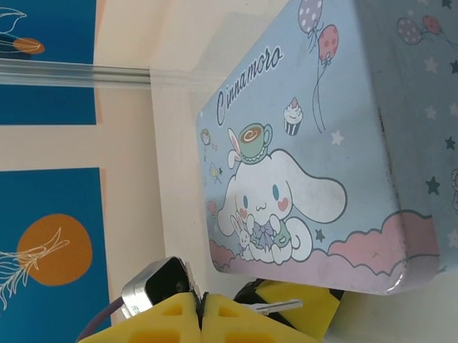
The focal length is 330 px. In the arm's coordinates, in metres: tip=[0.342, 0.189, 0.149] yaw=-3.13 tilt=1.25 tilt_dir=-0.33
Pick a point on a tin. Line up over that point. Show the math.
Tin: at (324, 145)
Where the gripper would land: (381, 280)
Error right in the image ≈ -0.032 m
Error up in the image ≈ 0.047 m
Image right, in the arm's axes = (cos(yaw), sin(yaw)) = (cos(-3.13), sin(-3.13)) = (-1.000, -0.012)
Image up, in the arm's axes = (-sin(yaw), cos(yaw)) = (0.012, -1.000)
Move = error right · image right + error up · image up = -0.032 · (-1.000, -0.012) + 0.047 · (0.012, -1.000) = (0.033, -0.047) m
Target = tip + move = (0.342, 0.189) + (0.033, -0.047) = (0.375, 0.142) m
Length of the move = √(0.033² + (-0.047)²) = 0.057 m
Lined up before moving (within 0.02 m)? 0.057 ≥ 0.02, so no
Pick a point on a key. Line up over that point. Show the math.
Key: at (273, 307)
Where the gripper would land: (381, 280)
Error right in the image ≈ -0.096 m
Error up in the image ≈ -0.060 m
Image right, in the arm's axes = (cos(yaw), sin(yaw)) = (cos(-3.13), sin(-3.13)) = (-1.000, -0.012)
Image up, in the arm's axes = (-sin(yaw), cos(yaw)) = (0.012, -1.000)
Move = error right · image right + error up · image up = -0.096 · (-1.000, -0.012) + (-0.060) · (0.012, -1.000) = (0.095, 0.061) m
Target = tip + move = (0.342, 0.189) + (0.095, 0.061) = (0.437, 0.250) m
Length of the move = √(0.095² + 0.061²) = 0.113 m
Lined up before moving (within 0.02 m)? 0.113 ≥ 0.02, so no
